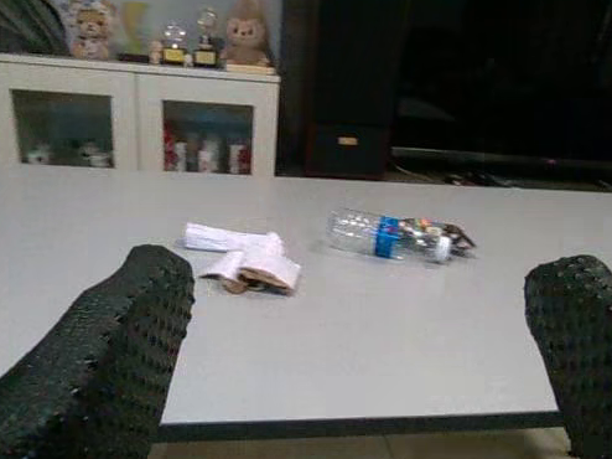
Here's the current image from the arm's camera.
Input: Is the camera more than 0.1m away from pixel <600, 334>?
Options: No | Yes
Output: No
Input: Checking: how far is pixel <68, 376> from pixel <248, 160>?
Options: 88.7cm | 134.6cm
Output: 134.6cm
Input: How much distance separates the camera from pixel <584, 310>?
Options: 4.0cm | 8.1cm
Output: 8.1cm
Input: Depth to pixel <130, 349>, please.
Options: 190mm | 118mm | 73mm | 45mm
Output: 73mm
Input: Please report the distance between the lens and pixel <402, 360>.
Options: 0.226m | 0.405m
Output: 0.405m
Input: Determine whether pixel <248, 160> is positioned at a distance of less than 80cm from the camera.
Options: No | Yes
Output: No
